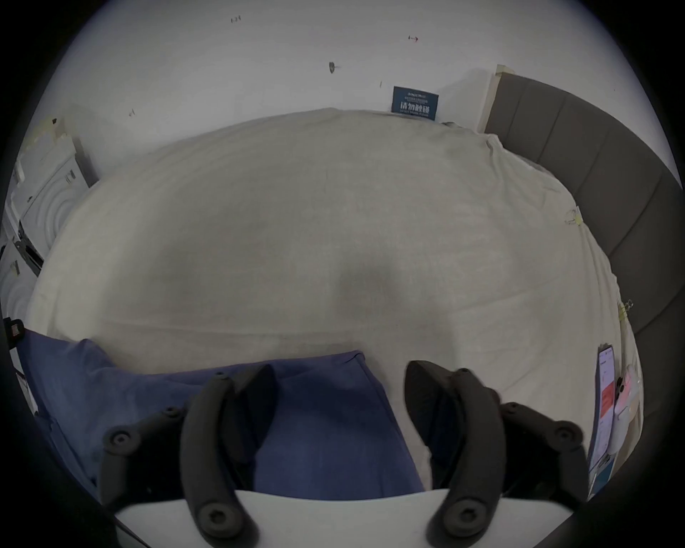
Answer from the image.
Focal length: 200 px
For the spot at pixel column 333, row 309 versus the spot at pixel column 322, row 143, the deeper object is the spot at pixel column 322, row 143.
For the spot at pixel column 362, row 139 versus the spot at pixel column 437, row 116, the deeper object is the spot at pixel column 437, row 116.
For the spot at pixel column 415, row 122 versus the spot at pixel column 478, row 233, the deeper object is the spot at pixel column 415, row 122.
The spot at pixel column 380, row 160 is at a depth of 27.1 cm.
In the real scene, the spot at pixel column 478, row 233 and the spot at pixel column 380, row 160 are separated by 17.9 cm, point to point.
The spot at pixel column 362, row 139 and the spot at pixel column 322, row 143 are 8.1 cm apart.
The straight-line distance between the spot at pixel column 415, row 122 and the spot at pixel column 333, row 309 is 63.9 cm.
